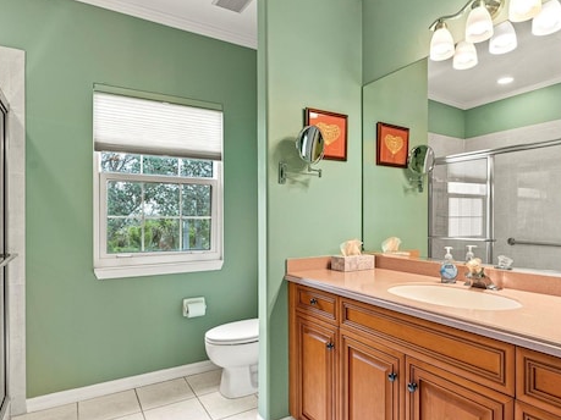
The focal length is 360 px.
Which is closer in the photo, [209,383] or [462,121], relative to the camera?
[462,121]

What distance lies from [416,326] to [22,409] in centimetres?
245

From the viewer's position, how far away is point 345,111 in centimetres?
226

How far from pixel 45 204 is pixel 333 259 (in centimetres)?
186

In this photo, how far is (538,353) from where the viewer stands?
2.98 ft

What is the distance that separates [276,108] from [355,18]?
2.99ft

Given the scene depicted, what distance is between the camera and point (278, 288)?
6.64 ft

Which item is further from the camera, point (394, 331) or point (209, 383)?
point (209, 383)

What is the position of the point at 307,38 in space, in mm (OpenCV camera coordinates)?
(167, -1029, 2140)

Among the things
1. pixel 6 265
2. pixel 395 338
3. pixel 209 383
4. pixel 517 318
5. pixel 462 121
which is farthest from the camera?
pixel 209 383

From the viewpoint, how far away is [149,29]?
2688mm

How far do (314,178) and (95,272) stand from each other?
1.61 m

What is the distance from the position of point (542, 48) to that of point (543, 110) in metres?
0.27

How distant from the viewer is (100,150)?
8.31 ft

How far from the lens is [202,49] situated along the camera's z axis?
2.87 metres

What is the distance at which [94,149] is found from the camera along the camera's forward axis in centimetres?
251

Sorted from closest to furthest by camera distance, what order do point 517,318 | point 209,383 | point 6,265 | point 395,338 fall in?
point 517,318, point 395,338, point 6,265, point 209,383

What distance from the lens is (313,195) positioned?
6.99 feet

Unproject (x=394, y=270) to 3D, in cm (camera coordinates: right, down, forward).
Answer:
(69, 37, 210)

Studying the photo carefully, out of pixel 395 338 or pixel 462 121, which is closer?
pixel 395 338

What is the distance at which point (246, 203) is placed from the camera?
301 centimetres

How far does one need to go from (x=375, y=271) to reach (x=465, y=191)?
0.67 meters

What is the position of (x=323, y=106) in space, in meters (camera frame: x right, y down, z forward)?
(0.27, -0.63, 2.18)
